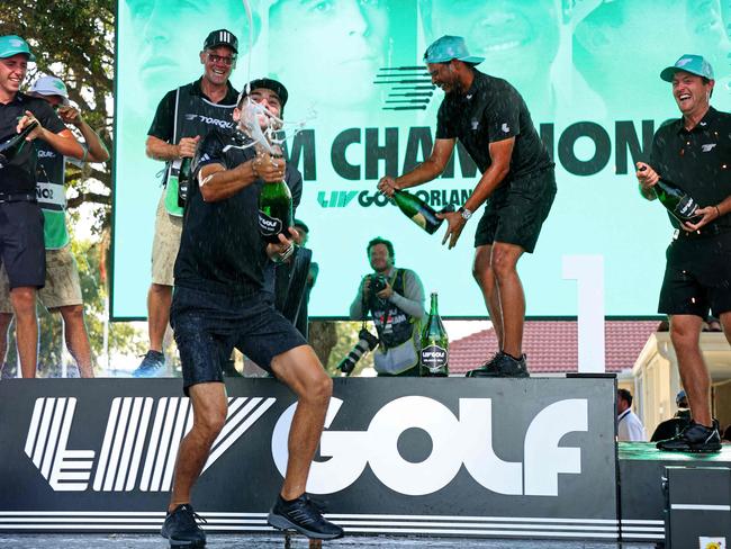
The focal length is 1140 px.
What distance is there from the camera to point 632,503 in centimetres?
543

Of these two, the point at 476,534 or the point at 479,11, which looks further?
the point at 479,11

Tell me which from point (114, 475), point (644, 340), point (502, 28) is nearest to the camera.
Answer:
point (114, 475)

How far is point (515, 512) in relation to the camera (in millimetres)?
5492

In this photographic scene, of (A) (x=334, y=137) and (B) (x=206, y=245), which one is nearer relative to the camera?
(B) (x=206, y=245)

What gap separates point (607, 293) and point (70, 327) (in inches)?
188

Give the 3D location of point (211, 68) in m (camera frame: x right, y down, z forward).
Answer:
(-0.93, -1.25, 6.92)

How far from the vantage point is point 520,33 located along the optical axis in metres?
10.1

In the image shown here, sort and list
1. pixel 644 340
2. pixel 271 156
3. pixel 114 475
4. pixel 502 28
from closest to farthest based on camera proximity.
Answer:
pixel 271 156 → pixel 114 475 → pixel 502 28 → pixel 644 340

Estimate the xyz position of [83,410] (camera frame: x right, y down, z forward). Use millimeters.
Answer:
(-1441, 693, 5844)

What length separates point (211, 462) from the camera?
5723mm

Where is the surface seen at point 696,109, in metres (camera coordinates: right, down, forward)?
(1.75, -0.87, 6.03)

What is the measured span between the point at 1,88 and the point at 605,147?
5311 mm

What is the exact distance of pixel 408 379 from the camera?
5672 mm

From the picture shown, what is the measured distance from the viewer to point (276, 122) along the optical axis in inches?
199

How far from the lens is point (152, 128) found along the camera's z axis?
7.05m

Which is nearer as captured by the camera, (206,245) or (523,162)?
(206,245)

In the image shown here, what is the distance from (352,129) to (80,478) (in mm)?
5183

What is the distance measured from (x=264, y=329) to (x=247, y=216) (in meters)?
0.51

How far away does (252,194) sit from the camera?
17.1 feet

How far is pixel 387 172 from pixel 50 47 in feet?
15.7

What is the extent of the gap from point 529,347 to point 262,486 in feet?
77.9

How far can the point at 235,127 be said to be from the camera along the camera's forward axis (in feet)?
17.4
